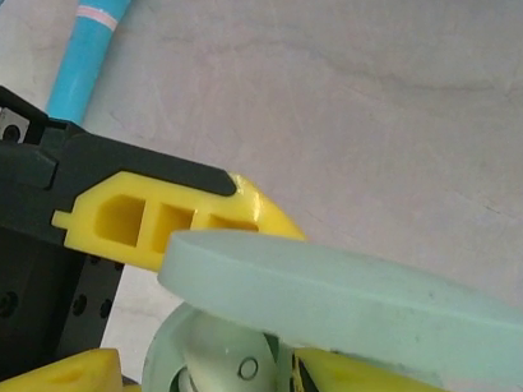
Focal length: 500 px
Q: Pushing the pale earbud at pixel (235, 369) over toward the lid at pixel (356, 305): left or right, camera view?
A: right
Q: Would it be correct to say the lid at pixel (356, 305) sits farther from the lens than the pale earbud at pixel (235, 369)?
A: no
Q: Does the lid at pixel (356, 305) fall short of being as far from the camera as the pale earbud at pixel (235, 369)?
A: yes
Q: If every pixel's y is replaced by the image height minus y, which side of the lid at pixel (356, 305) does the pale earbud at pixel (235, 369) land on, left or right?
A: left
